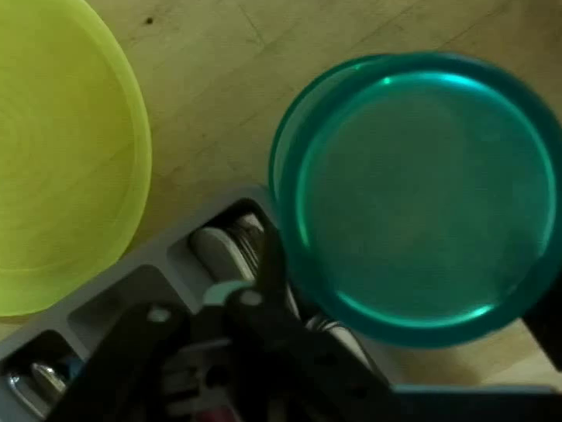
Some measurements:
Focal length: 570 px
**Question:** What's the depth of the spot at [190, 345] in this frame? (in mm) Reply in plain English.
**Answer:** Along the camera's viewing axis, the spot at [190, 345] is 113 mm out.

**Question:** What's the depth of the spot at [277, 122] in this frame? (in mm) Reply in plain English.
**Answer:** Along the camera's viewing axis, the spot at [277, 122] is 283 mm out.

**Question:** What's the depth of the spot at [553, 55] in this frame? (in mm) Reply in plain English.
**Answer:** Along the camera's viewing axis, the spot at [553, 55] is 259 mm out.

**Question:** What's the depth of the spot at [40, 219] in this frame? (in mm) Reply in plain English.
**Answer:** Along the camera's viewing axis, the spot at [40, 219] is 309 mm out.

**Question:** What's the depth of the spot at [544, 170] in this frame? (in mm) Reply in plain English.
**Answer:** Along the camera's viewing axis, the spot at [544, 170] is 138 mm out.

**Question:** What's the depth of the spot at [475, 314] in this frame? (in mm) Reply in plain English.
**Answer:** Along the camera's viewing axis, the spot at [475, 314] is 146 mm out.

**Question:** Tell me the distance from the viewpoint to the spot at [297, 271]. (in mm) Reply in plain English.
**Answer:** From where the picture was taken, the spot at [297, 271] is about 150 mm away.

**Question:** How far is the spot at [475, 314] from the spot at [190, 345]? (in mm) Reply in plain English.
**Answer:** Between the spot at [475, 314] and the spot at [190, 345], the distance is 75 mm.

